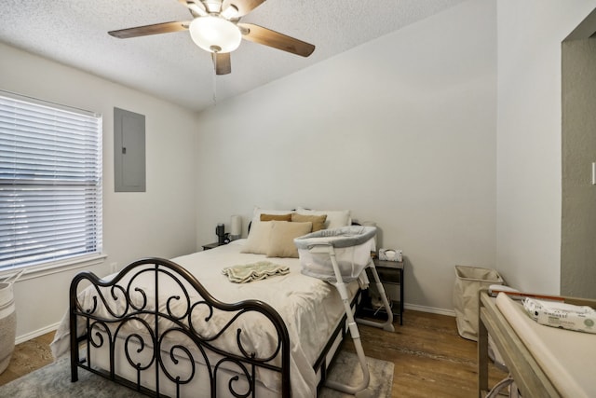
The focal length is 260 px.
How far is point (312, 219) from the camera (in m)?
2.812
